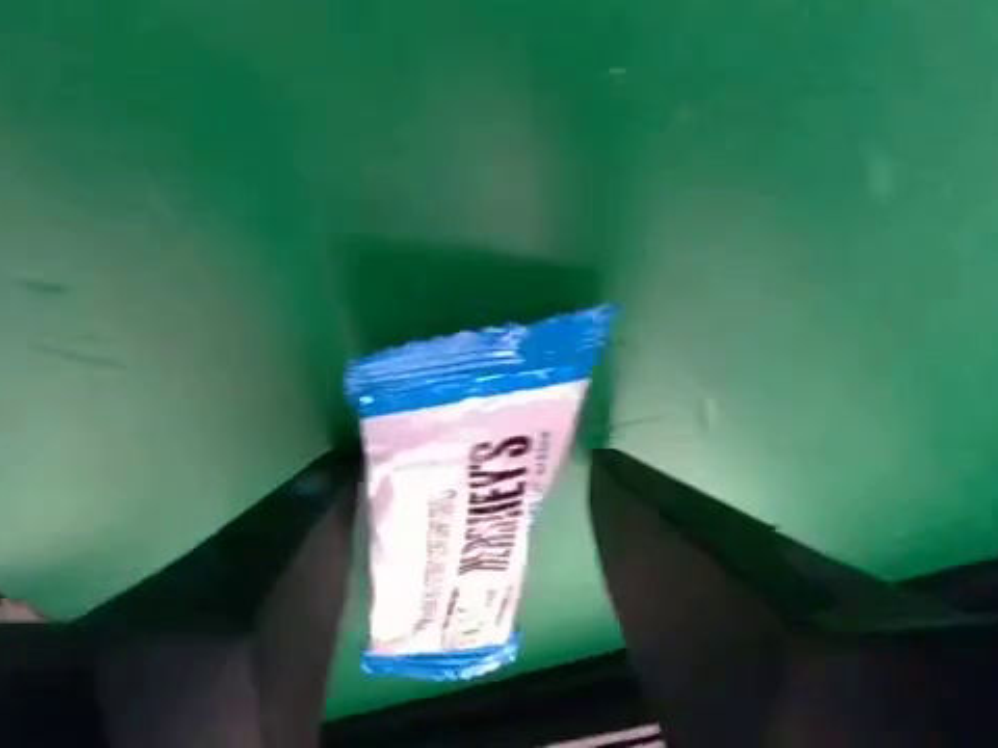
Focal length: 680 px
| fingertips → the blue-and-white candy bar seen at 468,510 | 0.8 centimetres |
